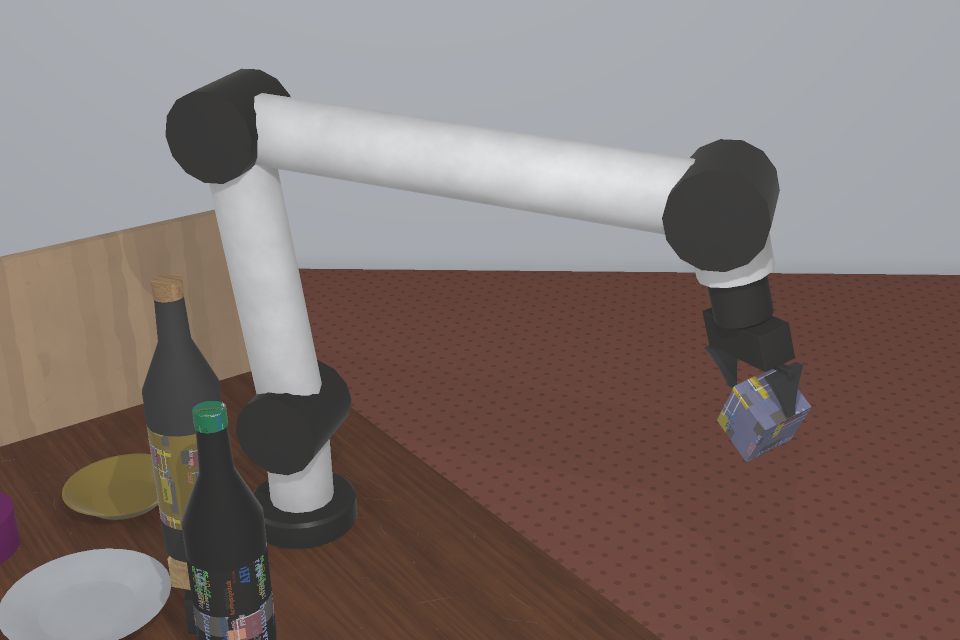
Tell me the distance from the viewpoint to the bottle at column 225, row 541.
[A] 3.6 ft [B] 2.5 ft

A

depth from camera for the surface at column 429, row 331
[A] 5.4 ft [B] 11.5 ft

B

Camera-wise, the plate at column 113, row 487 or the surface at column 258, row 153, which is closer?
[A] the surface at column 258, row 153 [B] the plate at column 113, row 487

A

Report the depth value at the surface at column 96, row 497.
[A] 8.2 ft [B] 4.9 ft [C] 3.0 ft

B

